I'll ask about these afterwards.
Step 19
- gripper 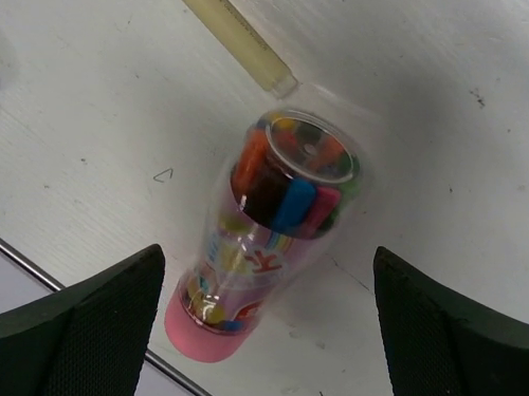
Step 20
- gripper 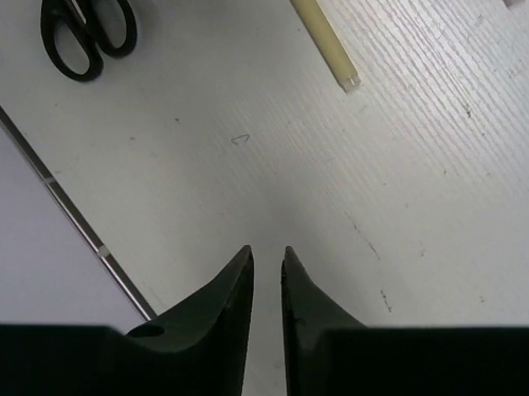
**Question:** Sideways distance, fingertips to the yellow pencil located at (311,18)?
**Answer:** 0.8 inches right

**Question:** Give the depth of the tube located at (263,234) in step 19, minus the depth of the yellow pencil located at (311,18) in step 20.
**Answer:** -3.8 inches

